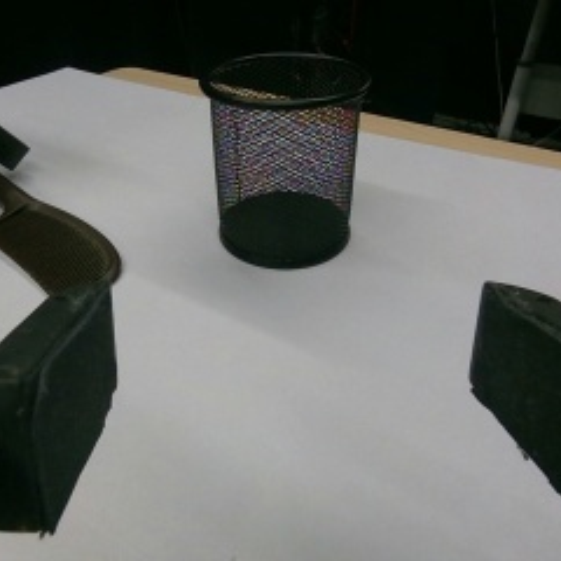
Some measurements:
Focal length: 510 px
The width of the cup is 0.075 m.
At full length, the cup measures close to 0.126 m.
